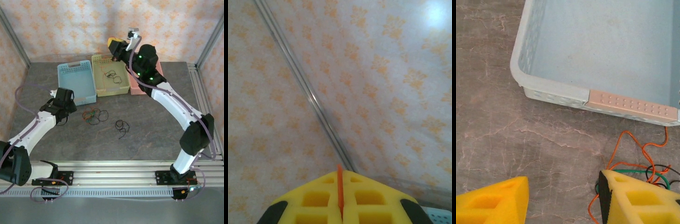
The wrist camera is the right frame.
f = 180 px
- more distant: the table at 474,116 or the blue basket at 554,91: the table
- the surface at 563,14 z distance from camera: 250 mm
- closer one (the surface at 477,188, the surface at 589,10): the surface at 477,188
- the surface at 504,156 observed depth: 202 mm
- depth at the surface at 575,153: 219 mm
